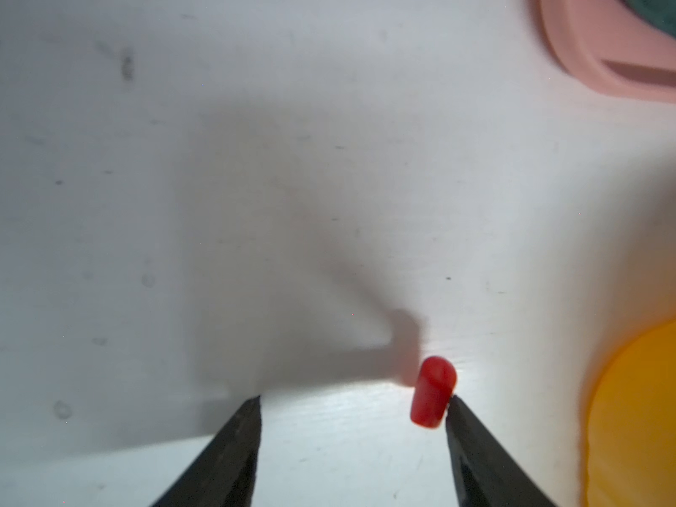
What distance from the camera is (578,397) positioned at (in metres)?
0.11

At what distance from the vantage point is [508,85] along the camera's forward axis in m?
0.08

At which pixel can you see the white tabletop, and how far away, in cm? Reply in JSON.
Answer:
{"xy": [127, 220], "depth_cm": 7.3}

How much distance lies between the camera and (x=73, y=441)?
8.3 centimetres

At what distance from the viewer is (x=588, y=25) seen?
72mm

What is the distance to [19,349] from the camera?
0.08 meters

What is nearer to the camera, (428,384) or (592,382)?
(428,384)

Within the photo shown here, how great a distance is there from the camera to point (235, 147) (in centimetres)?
7.2

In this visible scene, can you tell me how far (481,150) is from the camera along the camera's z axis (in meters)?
0.08

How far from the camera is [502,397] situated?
0.335 feet

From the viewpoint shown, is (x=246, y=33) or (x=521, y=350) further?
(x=521, y=350)

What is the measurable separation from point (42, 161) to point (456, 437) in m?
0.12

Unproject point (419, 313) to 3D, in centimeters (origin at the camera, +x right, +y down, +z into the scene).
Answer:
(2.6, 1.8, 9.0)

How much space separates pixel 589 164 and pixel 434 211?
0.05m

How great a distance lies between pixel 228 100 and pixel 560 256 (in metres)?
0.11

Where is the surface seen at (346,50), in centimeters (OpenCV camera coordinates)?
(0.2, -4.8, 7.0)

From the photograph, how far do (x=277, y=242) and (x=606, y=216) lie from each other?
4.24 inches
